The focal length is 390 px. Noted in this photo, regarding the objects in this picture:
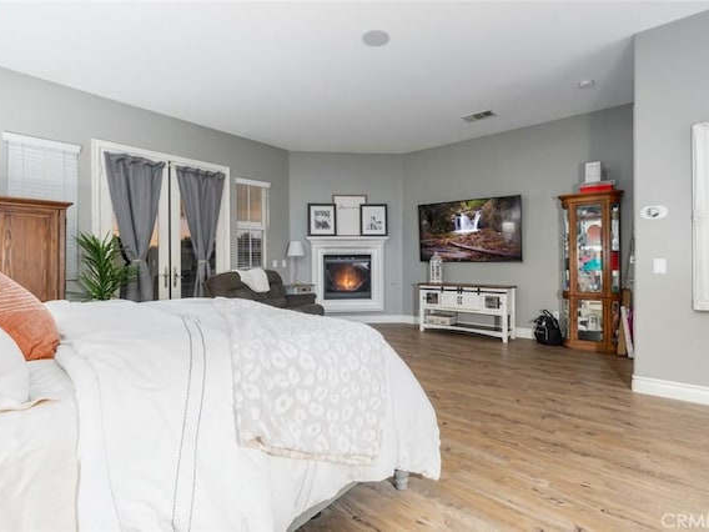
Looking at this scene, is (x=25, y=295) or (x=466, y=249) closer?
(x=25, y=295)

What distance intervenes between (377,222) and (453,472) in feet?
16.4

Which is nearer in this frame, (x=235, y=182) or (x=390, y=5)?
(x=390, y=5)

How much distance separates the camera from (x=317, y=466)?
1.37 metres

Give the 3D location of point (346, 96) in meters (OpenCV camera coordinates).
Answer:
(-0.08, -1.87, 4.29)

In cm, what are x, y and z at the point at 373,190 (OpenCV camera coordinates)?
(34, -131, 671)

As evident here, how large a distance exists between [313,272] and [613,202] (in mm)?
4366

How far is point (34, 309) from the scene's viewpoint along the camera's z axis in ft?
4.28

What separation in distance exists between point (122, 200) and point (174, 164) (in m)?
0.80

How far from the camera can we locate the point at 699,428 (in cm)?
239

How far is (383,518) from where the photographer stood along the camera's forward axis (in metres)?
1.64

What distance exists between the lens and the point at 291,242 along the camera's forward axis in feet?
20.9

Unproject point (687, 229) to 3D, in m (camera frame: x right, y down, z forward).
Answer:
(2.55, -0.28, 2.87)

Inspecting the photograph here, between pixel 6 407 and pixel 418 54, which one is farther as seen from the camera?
pixel 418 54

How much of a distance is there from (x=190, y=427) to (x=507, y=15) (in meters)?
3.27

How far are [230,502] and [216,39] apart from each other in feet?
11.0

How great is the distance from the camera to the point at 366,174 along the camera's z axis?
670 centimetres

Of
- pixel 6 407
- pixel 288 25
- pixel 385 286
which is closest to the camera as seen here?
pixel 6 407

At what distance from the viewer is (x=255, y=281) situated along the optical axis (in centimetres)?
494

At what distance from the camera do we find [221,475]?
1.10 m

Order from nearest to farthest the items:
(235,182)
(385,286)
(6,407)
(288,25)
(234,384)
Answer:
(6,407) < (234,384) < (288,25) < (235,182) < (385,286)

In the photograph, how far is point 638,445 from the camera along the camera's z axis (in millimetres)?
2198

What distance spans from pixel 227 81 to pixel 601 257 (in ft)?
15.1
